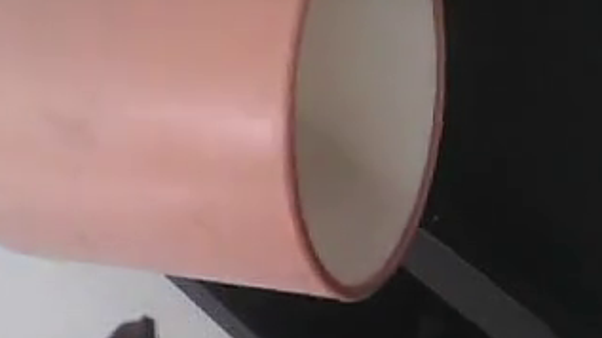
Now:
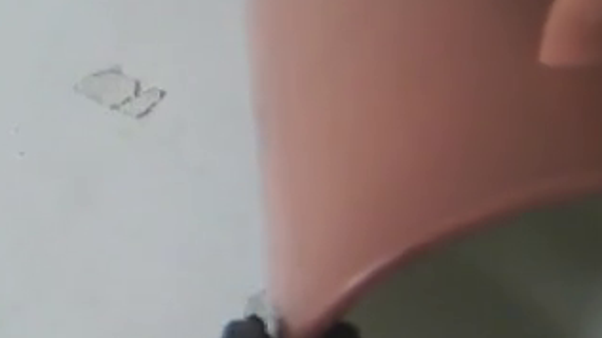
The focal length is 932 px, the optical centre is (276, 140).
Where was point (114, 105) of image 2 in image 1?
out of view
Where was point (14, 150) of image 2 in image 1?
out of view
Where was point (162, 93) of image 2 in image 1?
out of view
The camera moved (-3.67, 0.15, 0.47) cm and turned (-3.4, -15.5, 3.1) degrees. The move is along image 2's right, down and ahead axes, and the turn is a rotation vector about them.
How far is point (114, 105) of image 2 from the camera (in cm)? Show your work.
In image 1: out of view, so can't triangulate
Depth ≈ 49.6 cm
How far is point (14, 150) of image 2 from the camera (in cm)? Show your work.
In image 1: out of view, so can't triangulate
Depth ≈ 49.3 cm
